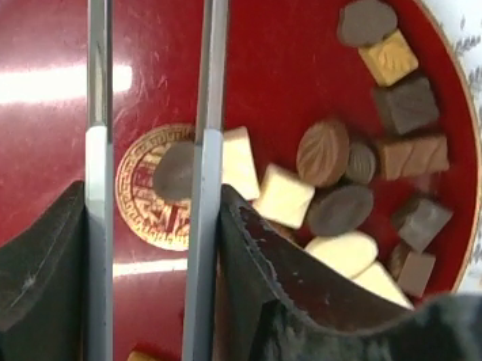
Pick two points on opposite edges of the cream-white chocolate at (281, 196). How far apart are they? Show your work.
True size ≈ 2.6 cm
Endpoints: (261, 188), (307, 208)
Size in pixels = √((307 - 261)² + (208 - 188)²) = 50 px
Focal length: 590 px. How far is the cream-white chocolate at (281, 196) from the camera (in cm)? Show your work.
Distance = focal length × true size / size in pixels = 590 × 2.6 / 50 = 30.7 cm
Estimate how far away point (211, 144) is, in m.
0.125
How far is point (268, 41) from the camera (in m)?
0.304
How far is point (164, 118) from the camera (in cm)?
31.4
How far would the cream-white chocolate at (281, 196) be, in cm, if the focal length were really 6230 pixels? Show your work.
Distance = focal length × true size / size in pixels = 6230 × 2.6 / 50 = 324.0 cm
